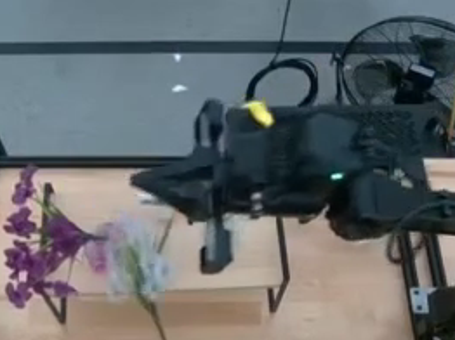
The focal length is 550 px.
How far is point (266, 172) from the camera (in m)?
0.490
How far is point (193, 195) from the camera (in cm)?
53.3
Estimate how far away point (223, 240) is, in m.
0.513
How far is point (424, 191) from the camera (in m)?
0.606
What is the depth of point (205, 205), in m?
0.525
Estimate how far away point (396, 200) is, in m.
0.588
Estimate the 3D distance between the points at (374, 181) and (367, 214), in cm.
4.2
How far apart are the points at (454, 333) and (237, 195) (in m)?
0.573
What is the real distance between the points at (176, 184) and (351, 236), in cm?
20.3
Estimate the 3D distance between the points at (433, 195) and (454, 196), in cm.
2.5
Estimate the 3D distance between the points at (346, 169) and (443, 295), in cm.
51.3
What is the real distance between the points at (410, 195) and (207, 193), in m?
0.234
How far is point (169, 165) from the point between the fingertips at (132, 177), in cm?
3.8
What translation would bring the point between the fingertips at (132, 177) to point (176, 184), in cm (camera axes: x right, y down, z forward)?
4.2, 0.7, -0.2
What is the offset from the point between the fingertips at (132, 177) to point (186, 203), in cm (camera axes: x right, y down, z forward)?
5.3, 2.4, 2.3
